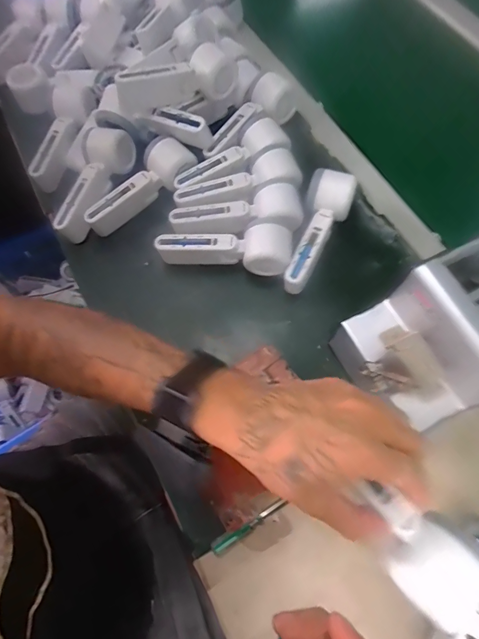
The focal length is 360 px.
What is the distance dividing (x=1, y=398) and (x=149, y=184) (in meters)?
0.697

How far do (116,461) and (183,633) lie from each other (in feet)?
0.744

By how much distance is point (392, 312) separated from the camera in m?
0.357

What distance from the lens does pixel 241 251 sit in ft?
1.440

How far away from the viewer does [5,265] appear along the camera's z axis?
86.4cm

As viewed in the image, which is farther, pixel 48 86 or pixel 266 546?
pixel 48 86

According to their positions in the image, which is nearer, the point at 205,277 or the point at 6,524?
the point at 6,524

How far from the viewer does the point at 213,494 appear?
37.2cm

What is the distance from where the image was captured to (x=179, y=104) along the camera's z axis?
482mm

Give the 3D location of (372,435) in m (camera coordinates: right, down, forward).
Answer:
(0.085, 0.074, 0.232)

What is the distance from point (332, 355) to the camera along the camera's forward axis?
43.6 cm

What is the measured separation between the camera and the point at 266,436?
0.243 metres

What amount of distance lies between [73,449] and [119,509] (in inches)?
4.01

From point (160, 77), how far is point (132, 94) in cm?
3.9

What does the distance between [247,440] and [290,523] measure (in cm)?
18.1

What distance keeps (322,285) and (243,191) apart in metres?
0.157

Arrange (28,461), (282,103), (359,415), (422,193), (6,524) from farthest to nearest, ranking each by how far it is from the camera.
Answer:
(422,193) → (282,103) → (28,461) → (6,524) → (359,415)

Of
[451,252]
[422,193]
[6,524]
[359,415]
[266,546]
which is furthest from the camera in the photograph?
[422,193]

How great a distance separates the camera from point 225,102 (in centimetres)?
50.8

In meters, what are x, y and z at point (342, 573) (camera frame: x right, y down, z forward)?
(0.101, 0.251, 0.360)

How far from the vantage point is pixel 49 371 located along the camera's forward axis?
0.986 feet

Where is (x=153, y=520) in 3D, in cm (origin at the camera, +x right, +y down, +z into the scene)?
(-11.4, 26.6, 48.2)

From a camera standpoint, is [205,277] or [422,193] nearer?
[205,277]
